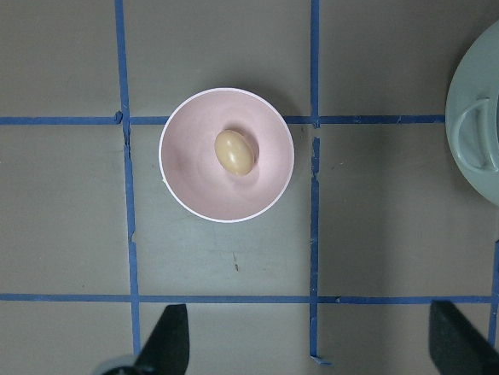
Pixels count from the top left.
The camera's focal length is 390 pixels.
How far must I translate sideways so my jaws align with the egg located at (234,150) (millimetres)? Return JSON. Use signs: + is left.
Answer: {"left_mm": 60}
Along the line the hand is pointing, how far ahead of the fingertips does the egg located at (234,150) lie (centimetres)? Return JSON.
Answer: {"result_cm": 30.6}
